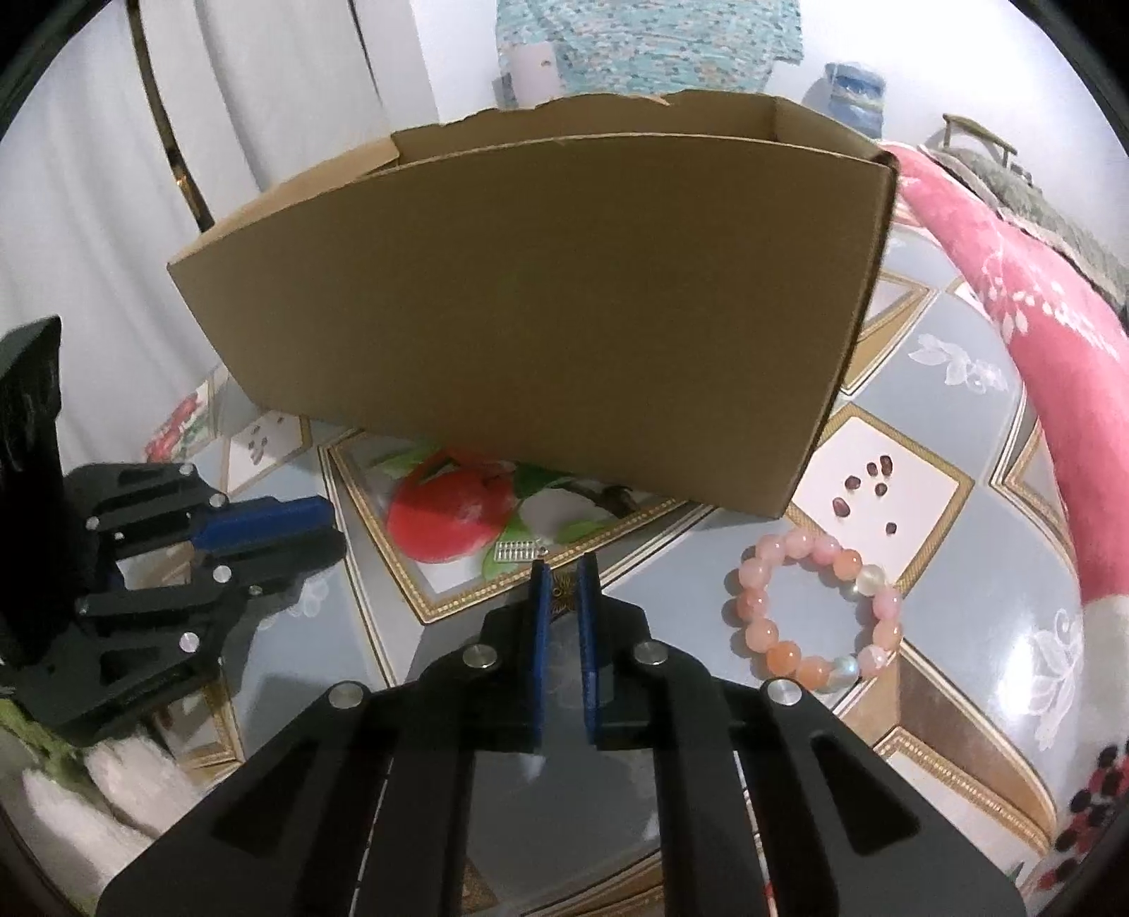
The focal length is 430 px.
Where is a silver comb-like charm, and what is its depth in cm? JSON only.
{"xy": [523, 546], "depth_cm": 14.4}
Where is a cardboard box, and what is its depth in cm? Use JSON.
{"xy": [609, 288], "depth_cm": 8.7}
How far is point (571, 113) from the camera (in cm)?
21.7
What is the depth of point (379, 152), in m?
0.26
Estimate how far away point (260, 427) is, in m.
0.22
